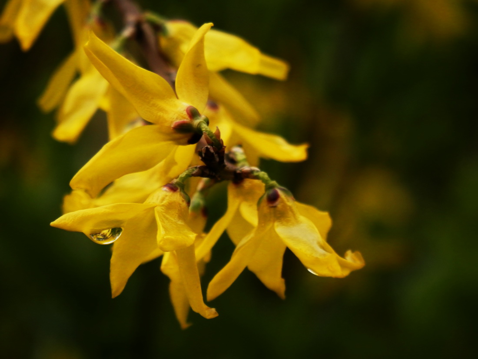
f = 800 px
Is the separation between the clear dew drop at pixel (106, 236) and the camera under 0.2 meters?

Yes

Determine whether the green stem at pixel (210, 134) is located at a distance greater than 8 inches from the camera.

No

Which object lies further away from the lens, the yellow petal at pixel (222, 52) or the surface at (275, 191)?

yellow petal at pixel (222, 52)

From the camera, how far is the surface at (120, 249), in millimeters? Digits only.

112

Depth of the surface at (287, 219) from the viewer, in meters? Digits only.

0.118

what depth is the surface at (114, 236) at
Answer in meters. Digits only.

0.113

